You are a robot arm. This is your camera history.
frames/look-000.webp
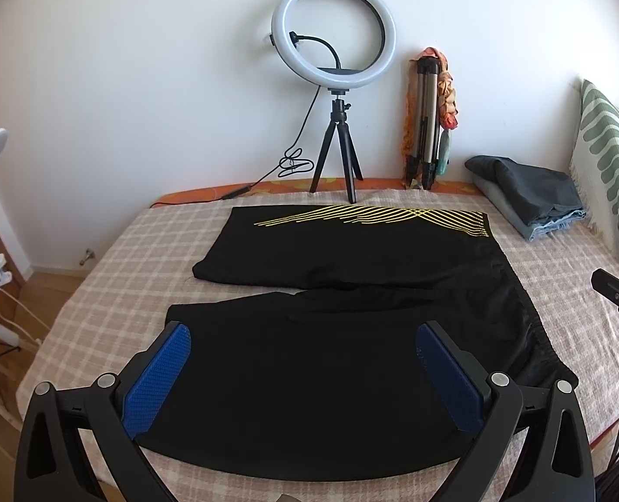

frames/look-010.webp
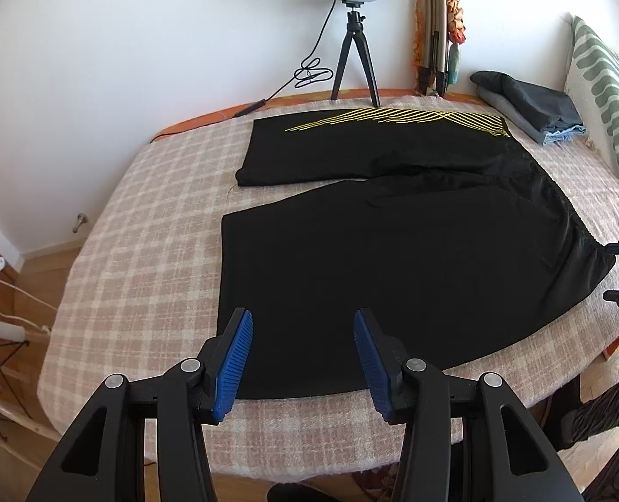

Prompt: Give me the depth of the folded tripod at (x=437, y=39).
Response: 38.6 cm.

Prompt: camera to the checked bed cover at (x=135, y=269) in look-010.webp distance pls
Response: 26.1 cm.

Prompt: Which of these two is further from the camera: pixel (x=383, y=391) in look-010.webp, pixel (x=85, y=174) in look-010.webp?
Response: Pixel (x=85, y=174) in look-010.webp.

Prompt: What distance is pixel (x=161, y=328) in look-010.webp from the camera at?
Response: 21.3 cm.

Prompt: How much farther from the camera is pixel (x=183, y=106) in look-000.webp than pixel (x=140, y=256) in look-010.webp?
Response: 24.1 cm.

